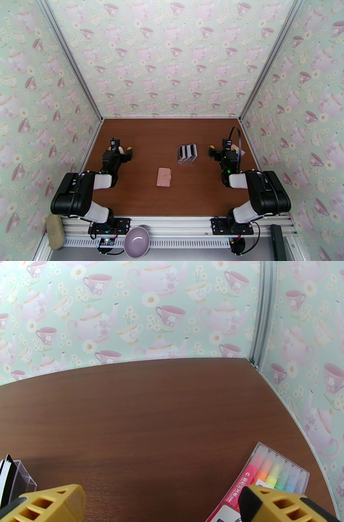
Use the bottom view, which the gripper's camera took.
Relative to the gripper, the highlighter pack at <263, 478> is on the right.
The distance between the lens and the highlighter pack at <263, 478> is 17.5 cm.
